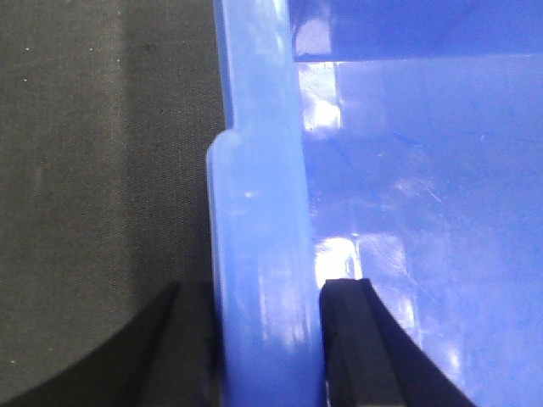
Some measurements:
Q: Is it the point at [400, 356] or the point at [512, 82] that's closer to the camera?
A: the point at [400, 356]
Q: What's the depth to the point at [51, 239]? No need to be exact.
A: 29 centimetres
Q: What depth would a depth sensor at the camera report for the point at [400, 151]? No need to be exact.
A: 27 centimetres
Q: depth from camera for the point at [314, 165]
No need to be exact.
A: 28 centimetres
Q: Depth estimate for the point at [102, 166], please. No need to be exact.
A: 30 centimetres
Q: please estimate depth for the point at [30, 58]
No need to be exact.
A: 32 centimetres
